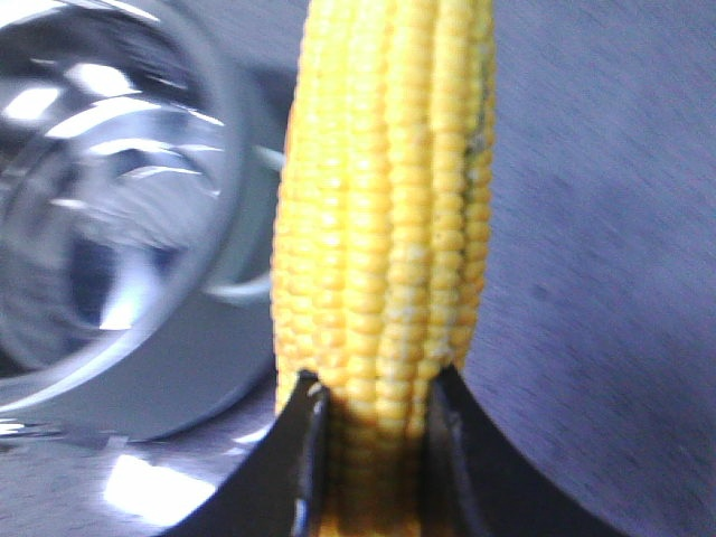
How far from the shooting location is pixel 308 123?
0.347ft

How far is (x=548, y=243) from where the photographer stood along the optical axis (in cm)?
34.6

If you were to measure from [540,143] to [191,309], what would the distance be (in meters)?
0.255

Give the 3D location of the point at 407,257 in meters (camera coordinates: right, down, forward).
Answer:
(0.008, 0.000, 0.099)

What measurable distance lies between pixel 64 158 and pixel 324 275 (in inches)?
13.17

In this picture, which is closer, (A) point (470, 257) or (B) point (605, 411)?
(A) point (470, 257)

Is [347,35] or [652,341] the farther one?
[652,341]

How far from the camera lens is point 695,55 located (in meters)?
0.372

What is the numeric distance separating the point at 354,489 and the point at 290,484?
31mm

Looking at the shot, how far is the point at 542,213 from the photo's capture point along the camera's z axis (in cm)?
35.3

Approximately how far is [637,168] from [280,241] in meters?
0.311

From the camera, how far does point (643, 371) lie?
1.019 ft

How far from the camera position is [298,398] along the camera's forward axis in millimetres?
98

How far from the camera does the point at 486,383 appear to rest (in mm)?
323

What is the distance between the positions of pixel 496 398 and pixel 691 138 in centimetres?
20.9

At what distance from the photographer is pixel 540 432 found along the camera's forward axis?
1.014 feet

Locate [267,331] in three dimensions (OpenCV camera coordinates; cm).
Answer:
(-5.4, 4.3, 31.1)

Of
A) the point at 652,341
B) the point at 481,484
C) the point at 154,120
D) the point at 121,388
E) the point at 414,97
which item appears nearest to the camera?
the point at 481,484

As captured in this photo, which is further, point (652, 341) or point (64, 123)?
point (64, 123)

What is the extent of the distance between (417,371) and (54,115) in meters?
0.349

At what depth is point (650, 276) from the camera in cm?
32.8

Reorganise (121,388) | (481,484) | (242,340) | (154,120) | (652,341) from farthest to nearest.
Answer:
(154,120)
(652,341)
(242,340)
(121,388)
(481,484)

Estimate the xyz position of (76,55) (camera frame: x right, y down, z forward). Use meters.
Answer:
(-0.170, -0.120, 0.329)
